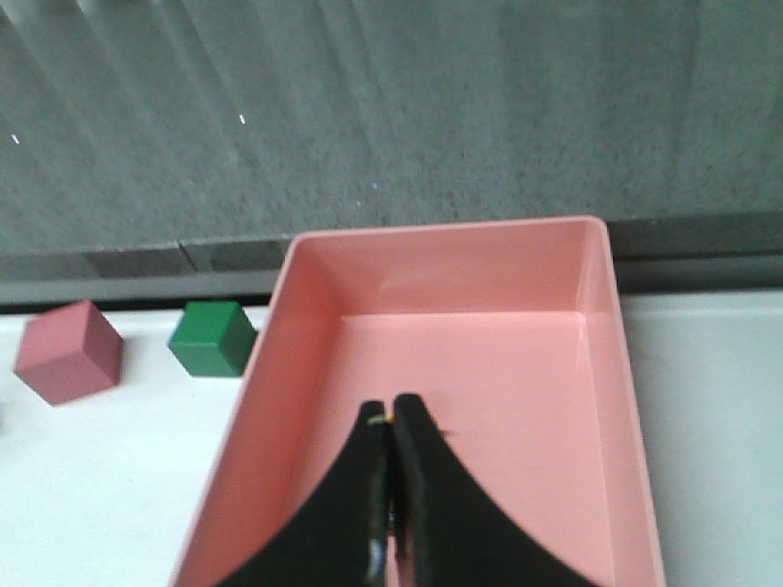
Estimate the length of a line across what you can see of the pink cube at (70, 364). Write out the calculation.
Real span: about 8.1 cm
Opposite edges: (53, 309), (80, 396)
Span in the image = sqrt((80 - 53)^2 + (396 - 309)^2) = 91 px
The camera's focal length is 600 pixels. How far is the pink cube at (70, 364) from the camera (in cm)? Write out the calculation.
Depth = focal length * real span / span in the image = 600 * 8.1 / 91 = 53.4 cm
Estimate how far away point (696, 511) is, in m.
0.388
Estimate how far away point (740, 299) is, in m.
0.491
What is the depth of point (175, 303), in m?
0.604
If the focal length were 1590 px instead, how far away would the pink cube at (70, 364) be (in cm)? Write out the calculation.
Depth = focal length * real span / span in the image = 1590 * 8.1 / 91 = 141.5 cm
